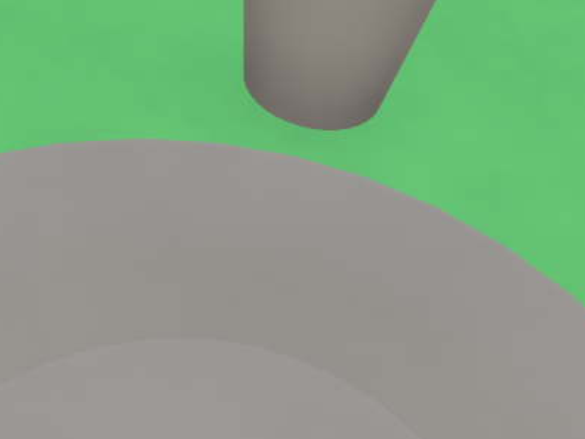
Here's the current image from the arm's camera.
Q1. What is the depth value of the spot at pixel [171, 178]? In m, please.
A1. About 0.208 m

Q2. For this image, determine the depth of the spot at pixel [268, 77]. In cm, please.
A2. About 25.4 cm

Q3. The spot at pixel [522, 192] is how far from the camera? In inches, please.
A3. About 10.2 in

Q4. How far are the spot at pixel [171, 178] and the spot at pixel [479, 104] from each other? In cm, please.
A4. About 13.4 cm

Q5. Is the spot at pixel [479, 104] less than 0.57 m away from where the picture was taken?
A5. Yes

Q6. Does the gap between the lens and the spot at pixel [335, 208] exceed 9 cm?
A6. Yes

